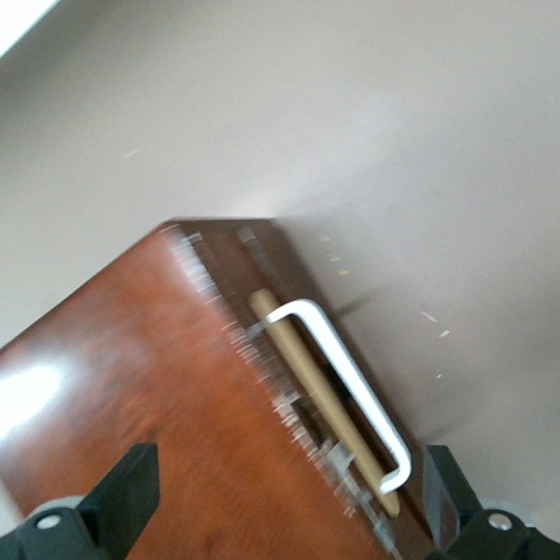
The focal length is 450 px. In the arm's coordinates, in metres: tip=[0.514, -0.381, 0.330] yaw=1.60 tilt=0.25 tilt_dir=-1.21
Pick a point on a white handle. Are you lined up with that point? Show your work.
White handle: pixel (306, 309)
Spot straight below the gripper: (383, 291)
Error right in the picture ~ -0.043 m
Error up in the picture ~ 0.014 m (as if seen from straight overhead; perspective puts the point's pixel below the landing spot)
Picture right, in the arm's axes = (cos(yaw), sin(yaw)) = (cos(1.60), sin(1.60)) = (-0.029, 1.000)
Picture up, in the arm's axes = (-sin(yaw), cos(yaw)) = (-1.000, -0.029)
Move = error right * picture right + error up * picture up = -0.043 * (-0.029, 1.000) + 0.014 * (-1.000, -0.029) = (-0.013, -0.043) m
Target = tip + move = (0.514, -0.381) + (-0.013, -0.043) = (0.501, -0.424) m
Length of the move = sqrt((-0.013)**2 + (-0.043)**2) = 0.045 m
Lined up (within 0.02 m)? 0.045 >= 0.02, so no
